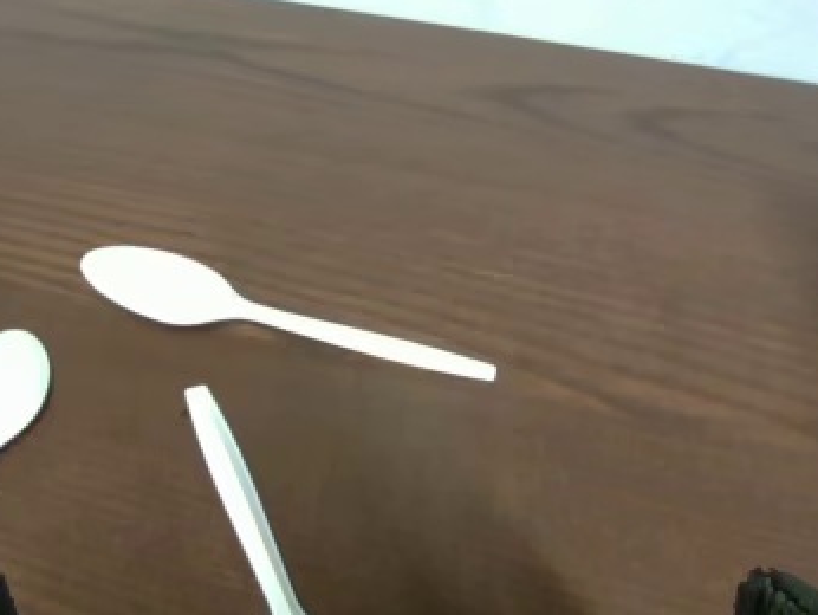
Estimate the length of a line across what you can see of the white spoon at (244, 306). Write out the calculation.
True span ≈ 17.3 cm
Opposite edges: (80, 266), (495, 369)
Span in pixels = √((495 - 80)² + (369 - 266)²) = 428 px
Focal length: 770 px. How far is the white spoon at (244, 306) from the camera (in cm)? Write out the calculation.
Depth = focal length · true span / span in pixels = 770 · 17.3 / 428 = 31.1 cm
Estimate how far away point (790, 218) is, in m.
0.400
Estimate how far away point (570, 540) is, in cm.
24.9
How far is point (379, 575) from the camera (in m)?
0.236
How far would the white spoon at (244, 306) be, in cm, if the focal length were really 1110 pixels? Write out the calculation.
Depth = focal length · true span / span in pixels = 1110 · 17.3 / 428 = 44.9 cm
